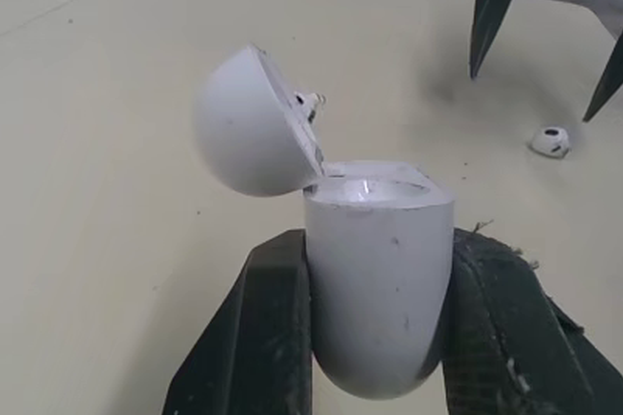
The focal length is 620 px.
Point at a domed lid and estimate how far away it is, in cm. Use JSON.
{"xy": [255, 118], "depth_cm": 7.8}
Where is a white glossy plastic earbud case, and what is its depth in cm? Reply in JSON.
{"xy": [375, 275], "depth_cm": 7.4}
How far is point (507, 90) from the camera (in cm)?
38.6
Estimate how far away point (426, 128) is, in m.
0.33
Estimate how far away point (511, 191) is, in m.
0.29
